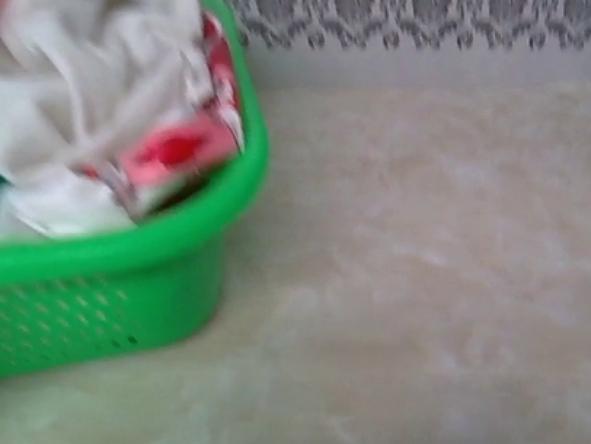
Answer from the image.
**Tell me how far into the scene the surface at column 418, row 339 sits, measured from the camera.
A: 105.9cm
B: 14.1cm
C: 27.6cm
D: 54.1cm**
C

**How far is the surface at column 175, row 136 from where the picture was taken?
A: 41.0cm
B: 22.1cm**
B

**What is the distance between the camera and the surface at column 120, row 438?
A: 41.7cm
B: 24.6cm
C: 14.5cm**
B

**Depth estimate for the surface at column 139, row 139, please.
A: 39.4cm
B: 23.0cm**
B

